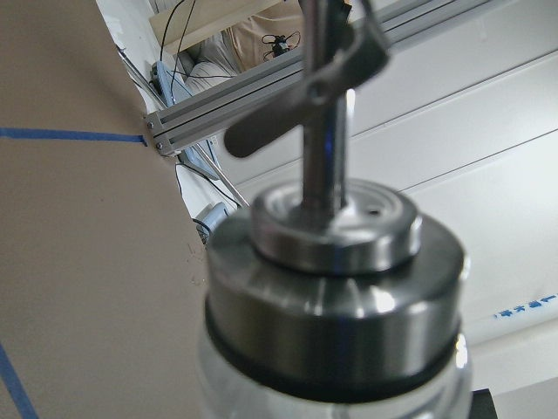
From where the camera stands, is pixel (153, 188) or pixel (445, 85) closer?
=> pixel (153, 188)
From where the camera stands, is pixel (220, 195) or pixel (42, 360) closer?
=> pixel (42, 360)
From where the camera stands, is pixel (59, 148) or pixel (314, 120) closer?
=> pixel (314, 120)
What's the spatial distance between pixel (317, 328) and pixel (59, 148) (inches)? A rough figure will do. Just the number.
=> 14
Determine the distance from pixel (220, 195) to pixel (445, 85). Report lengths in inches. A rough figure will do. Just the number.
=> 70
